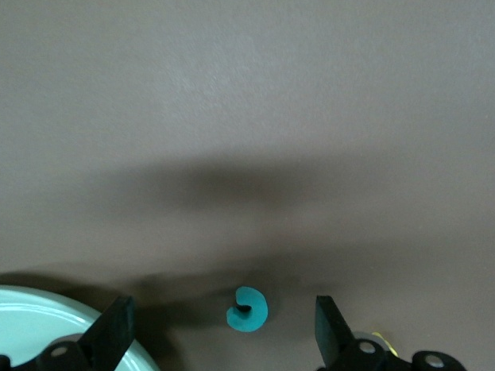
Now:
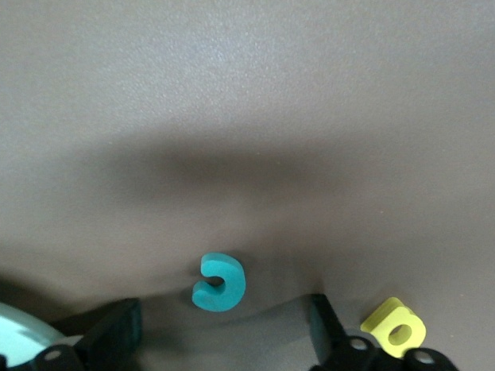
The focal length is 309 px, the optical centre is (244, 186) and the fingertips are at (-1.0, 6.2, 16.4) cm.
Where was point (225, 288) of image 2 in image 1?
[252, 313]
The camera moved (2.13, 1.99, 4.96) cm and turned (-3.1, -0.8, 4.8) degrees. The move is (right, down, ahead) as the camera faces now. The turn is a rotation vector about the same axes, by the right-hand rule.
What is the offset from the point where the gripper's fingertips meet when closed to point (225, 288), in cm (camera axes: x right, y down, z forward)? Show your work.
Same point in image 1: (252, 313)
Lens distortion: small
Without the rotation = (252, 313) rotated by (3.1, 0.8, -4.8) degrees = (266, 293)
Disparity in x = 266 - 225 = 41 px
Pixels from centre = 266 - 244 = 22 px
Depth = (focal length * move right - pixels from centre * move ahead) / disparity = (309 * 2.13 - 22 * 4.96) / 41 = (658.17 - 109.12) / 41 = 549.05 / 41 = 13.4 cm
Right of the camera = (x - centre x) * depth / focal length = (225 - 244) * 13.4 / 309 = -0.8 cm
Down from the camera = (y - centre y) * depth / focal length = (288 - 186) * 13.4 / 309 = 4.4 cm
Offset = (right, down, depth) - fingertips = (-0.8, 4.4, 13.4) - (-1.0, 6.2, 16.4) = (0.2, -1.8, -3.0) cm
Would the fingertips close on that exact spot? no
